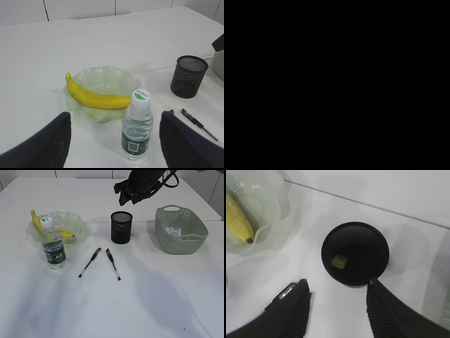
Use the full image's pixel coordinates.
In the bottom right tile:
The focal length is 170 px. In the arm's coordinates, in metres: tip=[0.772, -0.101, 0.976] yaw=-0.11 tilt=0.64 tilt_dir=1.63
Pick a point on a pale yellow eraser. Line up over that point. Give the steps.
Pale yellow eraser: at (339, 262)
Going straight down, the gripper lands at: (344, 282)
Offset right in the image ≈ -0.012 m
Offset up in the image ≈ 0.033 m
Image right, in the arm's axes = (cos(yaw), sin(yaw)) = (cos(-0.11), sin(-0.11)) = (0.994, -0.110)
Image up, in the arm's axes = (-sin(yaw), cos(yaw)) = (0.110, 0.994)
Move = offset right * image right + offset up * image up = -0.012 * (0.994, -0.110) + 0.033 * (0.110, 0.994) = (-0.008, 0.034) m
Target = tip + move = (0.772, -0.101) + (-0.008, 0.034) = (0.764, -0.067) m
Distance to move = sqrt((-0.008)^2 + 0.034^2) = 0.035 m
Lined up already (within 0.02 m)? 0.035 >= 0.02, so no
